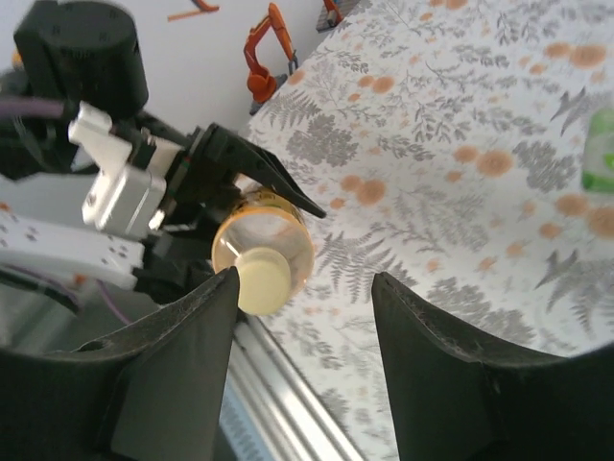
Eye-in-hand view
Would you say the amber yellow-labelled plastic bottle @ (263, 239) sits to the left of the gripper?
A: Yes
B: No
A
Does the pale yellow bottle cap @ (265, 278) sit left of your fingertips?
A: No
B: Yes
B
